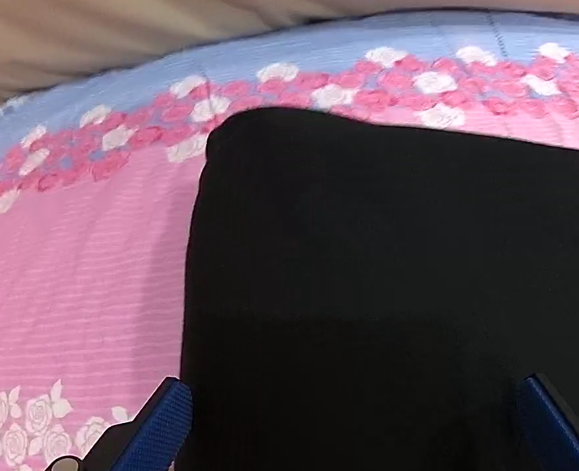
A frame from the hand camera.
Q: what depth is point (399, 33) at
(in millimetres) No need to be exact. Write numbers in words.
A: three hundred eighty-two millimetres
Q: Let me know the depth of point (131, 84). (in millimetres) No need to be exact. Write numbers in words.
A: four hundred nine millimetres
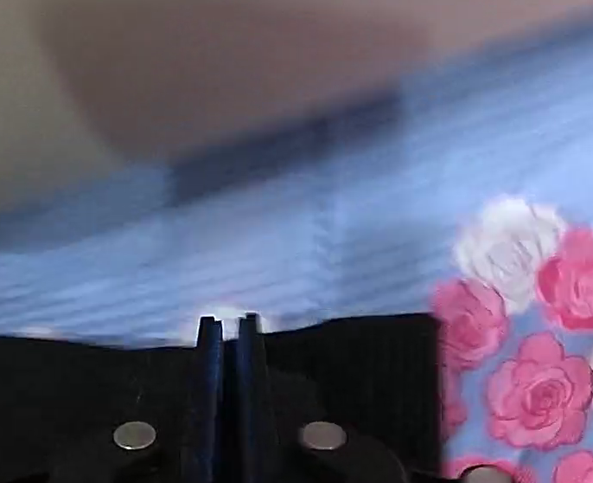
Q: what depth is point (292, 252) at
(in millimetres) No need to be exact. Write numbers in words.
A: one hundred ninety-four millimetres
Q: Let me know the depth of point (138, 260). (in millimetres) No need to be exact. Write numbers in words.
A: two hundred sixteen millimetres
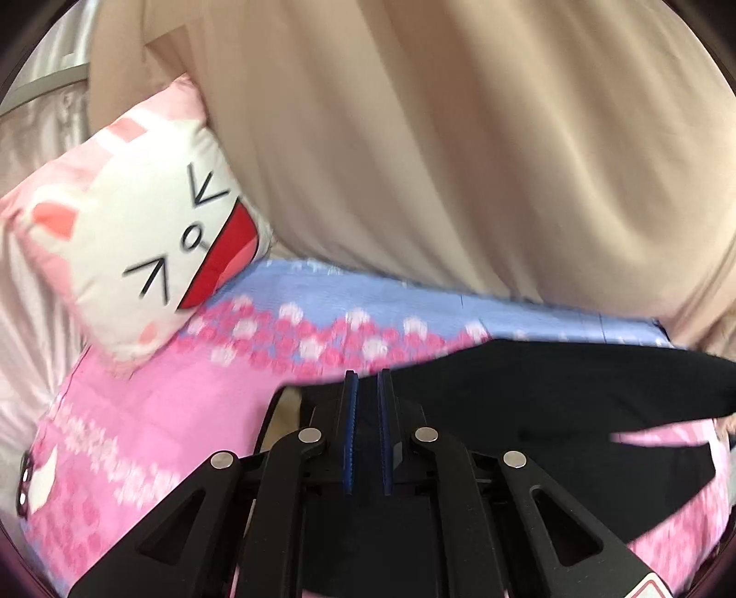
Q: what depth is point (247, 462) at
(in millimetres) No need to be exact. Write numbers in words.
A: seventy millimetres
Q: Let me know the depth of point (592, 399). (in millimetres) No need to be exact. Write numbers in words.
A: two hundred ninety-three millimetres
